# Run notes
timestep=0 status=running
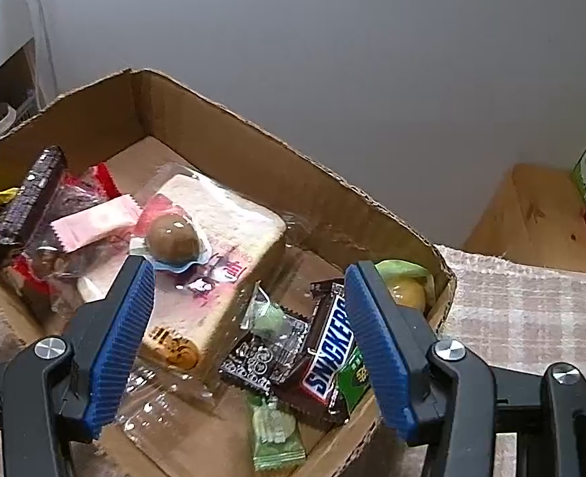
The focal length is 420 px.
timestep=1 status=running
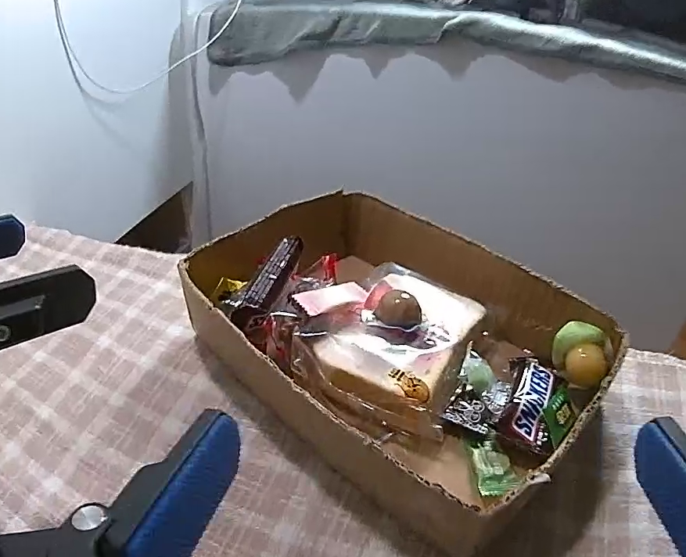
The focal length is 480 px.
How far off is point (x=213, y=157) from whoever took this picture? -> Approximately 86.6 centimetres
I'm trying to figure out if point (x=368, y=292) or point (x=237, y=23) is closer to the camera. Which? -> Point (x=368, y=292)
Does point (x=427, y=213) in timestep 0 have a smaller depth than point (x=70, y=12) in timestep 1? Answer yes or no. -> No
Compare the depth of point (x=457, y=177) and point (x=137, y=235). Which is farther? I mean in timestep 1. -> Point (x=137, y=235)
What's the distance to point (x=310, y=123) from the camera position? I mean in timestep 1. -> Approximately 76.8 centimetres
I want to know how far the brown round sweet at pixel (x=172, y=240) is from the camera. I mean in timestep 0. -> Approximately 20.1 centimetres
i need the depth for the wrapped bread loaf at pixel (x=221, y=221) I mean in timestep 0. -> Approximately 23.1 centimetres
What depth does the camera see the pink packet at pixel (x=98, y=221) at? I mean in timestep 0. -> Approximately 20.6 centimetres
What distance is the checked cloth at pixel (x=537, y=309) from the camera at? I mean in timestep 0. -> Approximately 26.1 centimetres
